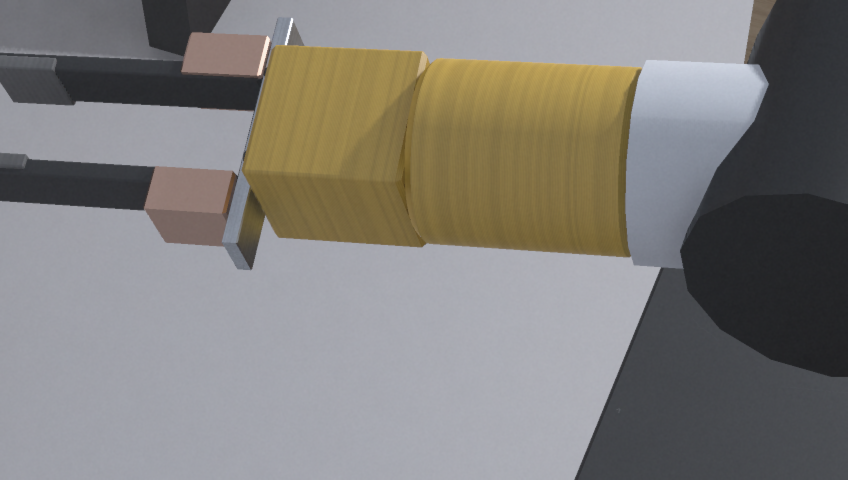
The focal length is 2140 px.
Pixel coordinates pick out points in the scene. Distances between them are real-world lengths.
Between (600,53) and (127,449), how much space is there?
0.714 m

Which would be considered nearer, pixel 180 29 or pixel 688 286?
pixel 688 286

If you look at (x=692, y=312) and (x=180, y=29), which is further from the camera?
(x=180, y=29)

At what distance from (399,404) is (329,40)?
49.9cm

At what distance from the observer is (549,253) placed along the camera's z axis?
224.2 centimetres

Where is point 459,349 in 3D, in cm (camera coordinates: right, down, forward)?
(3.6, 11.1, 217.0)

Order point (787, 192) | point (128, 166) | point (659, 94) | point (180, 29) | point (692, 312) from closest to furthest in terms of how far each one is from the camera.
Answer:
point (787, 192) < point (659, 94) < point (128, 166) < point (692, 312) < point (180, 29)

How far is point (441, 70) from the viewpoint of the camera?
2.366 feet

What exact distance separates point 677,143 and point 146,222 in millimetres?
1633

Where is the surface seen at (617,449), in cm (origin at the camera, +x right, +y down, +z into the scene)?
(9.4, 10.2, 104.4)

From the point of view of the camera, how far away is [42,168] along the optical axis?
2.480ft

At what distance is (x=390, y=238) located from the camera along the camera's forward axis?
74.7 centimetres

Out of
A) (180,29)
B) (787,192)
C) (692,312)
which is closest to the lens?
(787,192)

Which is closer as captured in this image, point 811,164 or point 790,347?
point 811,164

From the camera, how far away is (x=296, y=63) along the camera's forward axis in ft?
2.429

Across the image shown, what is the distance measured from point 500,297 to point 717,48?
426mm

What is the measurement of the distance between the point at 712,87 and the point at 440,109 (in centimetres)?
9.0

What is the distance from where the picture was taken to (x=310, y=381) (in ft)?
7.049

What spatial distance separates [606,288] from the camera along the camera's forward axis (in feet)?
7.262

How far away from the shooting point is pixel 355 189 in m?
0.719

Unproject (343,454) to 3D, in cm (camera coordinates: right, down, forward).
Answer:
(-7.9, 21.0, 209.6)

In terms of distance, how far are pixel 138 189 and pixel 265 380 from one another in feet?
4.626

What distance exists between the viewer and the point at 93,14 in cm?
245.8
